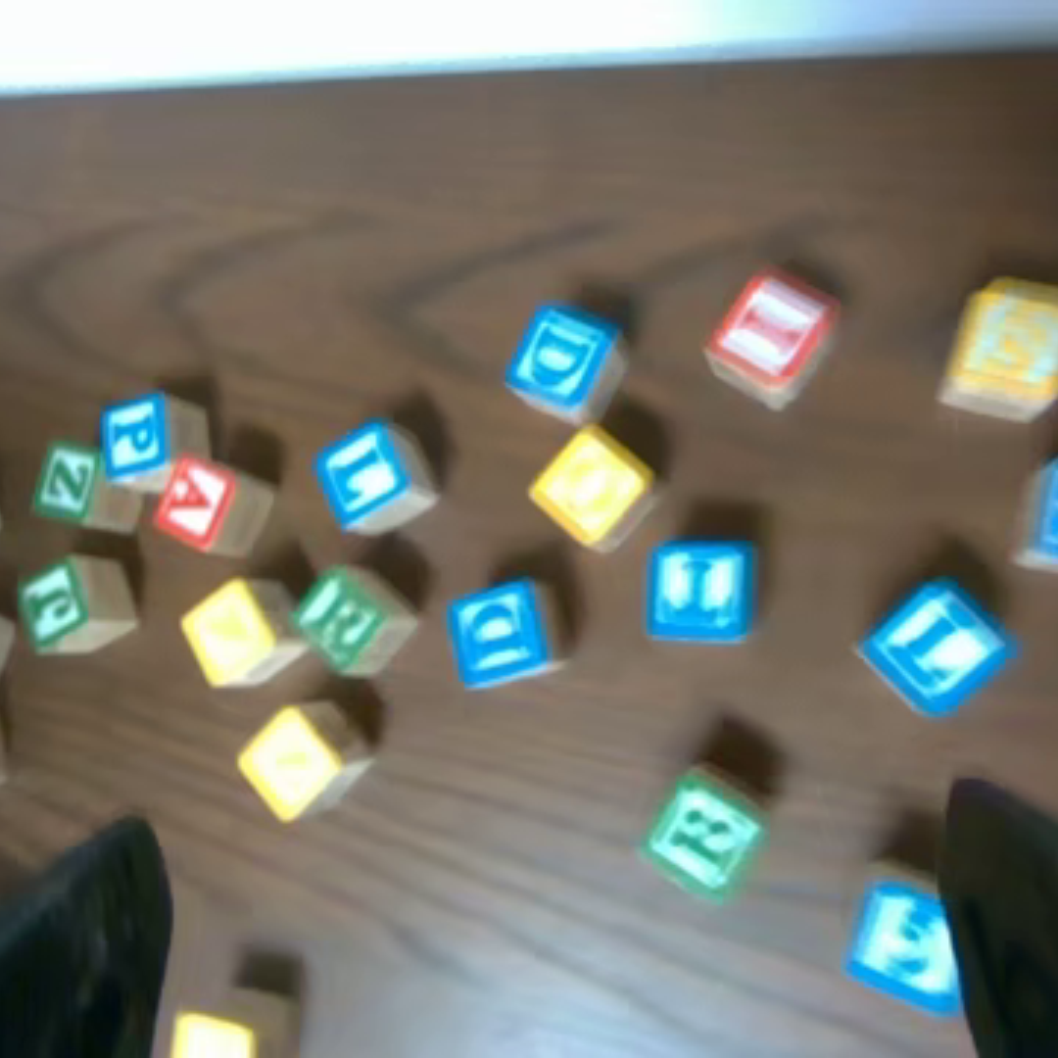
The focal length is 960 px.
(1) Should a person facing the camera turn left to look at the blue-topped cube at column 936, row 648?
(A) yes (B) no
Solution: A
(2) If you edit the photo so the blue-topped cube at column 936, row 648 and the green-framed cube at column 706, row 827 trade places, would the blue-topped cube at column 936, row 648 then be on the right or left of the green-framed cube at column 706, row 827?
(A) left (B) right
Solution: A
